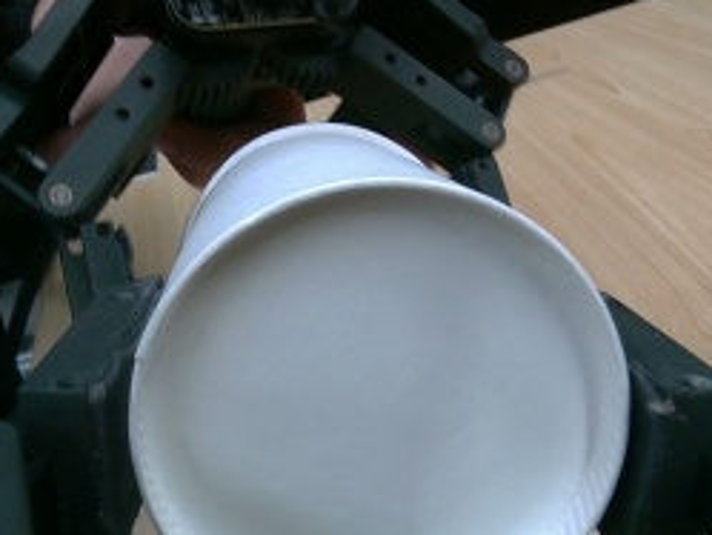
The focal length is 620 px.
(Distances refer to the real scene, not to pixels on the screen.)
The vector from pixel (87, 67) to pixel (230, 104) has a length of 3.9 centimeters.
The camera's distance to pixel (87, 67) comes out to 16.3 centimeters.
The straight-line distance between pixel (367, 284) and pixel (247, 527) is 3.2 centimeters.
